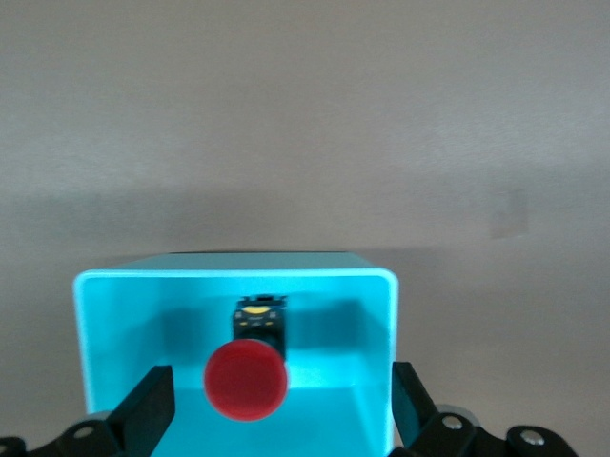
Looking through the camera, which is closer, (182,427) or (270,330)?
(270,330)

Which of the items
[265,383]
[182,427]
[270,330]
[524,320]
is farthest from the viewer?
[524,320]

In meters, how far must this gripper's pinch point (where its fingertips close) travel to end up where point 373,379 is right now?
0.059

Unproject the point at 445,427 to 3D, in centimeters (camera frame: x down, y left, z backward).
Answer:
(5.4, -3.8, -10.2)

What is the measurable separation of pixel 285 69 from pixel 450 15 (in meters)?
0.101

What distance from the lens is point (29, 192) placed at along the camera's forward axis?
0.225 m

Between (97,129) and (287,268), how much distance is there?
0.491 feet

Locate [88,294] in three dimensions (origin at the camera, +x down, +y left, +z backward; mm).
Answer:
(28, 100, -167)

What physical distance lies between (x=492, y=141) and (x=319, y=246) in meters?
0.123

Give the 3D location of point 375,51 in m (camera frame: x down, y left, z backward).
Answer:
(-0.106, -0.039, -0.215)

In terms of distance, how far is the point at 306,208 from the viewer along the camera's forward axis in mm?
228

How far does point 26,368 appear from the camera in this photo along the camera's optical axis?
24.1cm

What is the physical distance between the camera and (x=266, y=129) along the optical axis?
0.221 m

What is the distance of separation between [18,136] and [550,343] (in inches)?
14.19

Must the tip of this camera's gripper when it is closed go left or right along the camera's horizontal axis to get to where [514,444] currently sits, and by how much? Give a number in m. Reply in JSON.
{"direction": "right", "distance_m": 0.064}

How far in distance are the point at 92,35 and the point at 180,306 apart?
0.169 meters

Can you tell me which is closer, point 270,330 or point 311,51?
point 270,330

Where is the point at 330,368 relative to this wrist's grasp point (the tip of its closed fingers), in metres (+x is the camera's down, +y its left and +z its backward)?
(0.028, -0.025, -0.079)

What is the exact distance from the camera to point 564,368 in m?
0.246

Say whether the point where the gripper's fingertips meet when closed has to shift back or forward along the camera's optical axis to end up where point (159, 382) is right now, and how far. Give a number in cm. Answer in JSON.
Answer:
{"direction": "back", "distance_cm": 2.7}

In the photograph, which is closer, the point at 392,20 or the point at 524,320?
the point at 392,20

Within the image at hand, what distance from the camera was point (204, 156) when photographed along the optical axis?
0.223 meters

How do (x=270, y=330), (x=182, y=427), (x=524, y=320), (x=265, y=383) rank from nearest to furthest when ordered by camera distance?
(x=265, y=383)
(x=270, y=330)
(x=182, y=427)
(x=524, y=320)

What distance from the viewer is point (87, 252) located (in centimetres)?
23.1

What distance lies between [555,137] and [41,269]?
1.083ft

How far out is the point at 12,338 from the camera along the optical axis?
23.8 cm

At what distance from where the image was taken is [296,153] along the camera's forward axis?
22.3 centimetres
